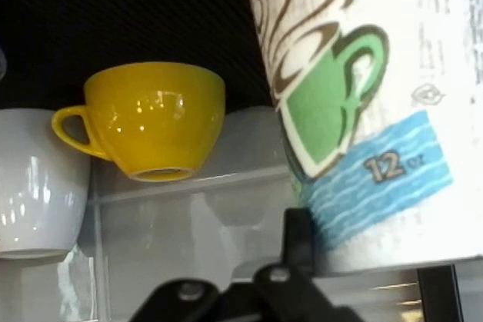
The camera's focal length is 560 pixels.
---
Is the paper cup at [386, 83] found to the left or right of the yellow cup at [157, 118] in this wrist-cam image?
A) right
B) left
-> A
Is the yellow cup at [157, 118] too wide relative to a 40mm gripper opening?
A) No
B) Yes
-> B
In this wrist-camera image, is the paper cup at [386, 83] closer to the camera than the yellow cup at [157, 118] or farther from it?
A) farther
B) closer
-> B
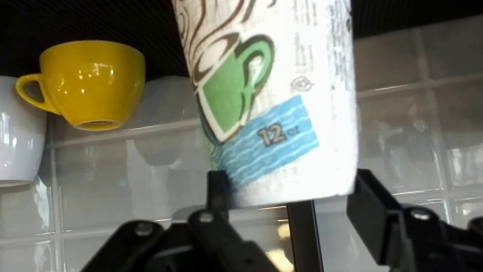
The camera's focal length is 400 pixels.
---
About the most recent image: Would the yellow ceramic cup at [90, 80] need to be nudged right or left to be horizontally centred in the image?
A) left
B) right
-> B
